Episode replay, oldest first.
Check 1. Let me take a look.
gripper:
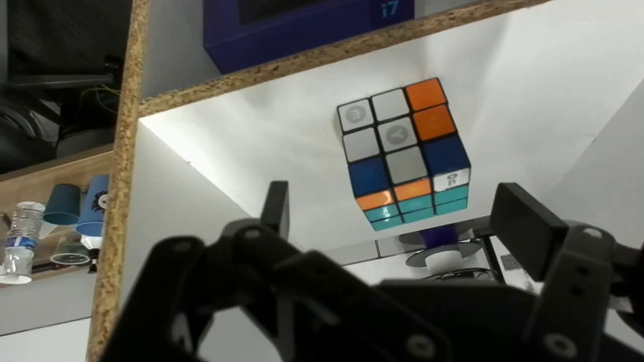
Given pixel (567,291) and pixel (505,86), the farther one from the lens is pixel (505,86).
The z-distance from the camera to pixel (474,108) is 23.1cm.
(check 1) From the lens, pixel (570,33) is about 18.7cm away.
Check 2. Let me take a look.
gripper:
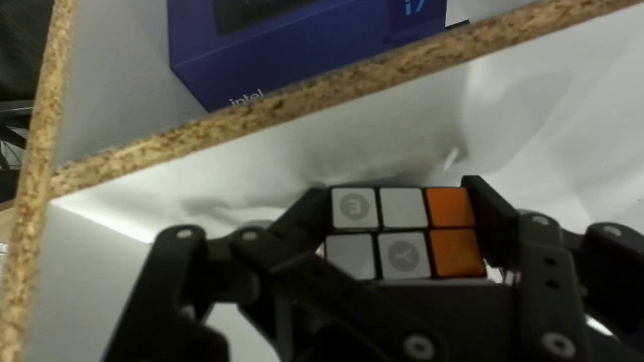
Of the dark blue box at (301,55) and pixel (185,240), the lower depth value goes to pixel (185,240).
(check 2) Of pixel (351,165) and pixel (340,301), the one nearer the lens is pixel (340,301).
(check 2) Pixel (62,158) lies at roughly 13.4cm from the camera.
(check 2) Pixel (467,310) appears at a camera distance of 8.5cm.
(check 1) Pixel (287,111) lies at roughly 20.9cm from the camera.
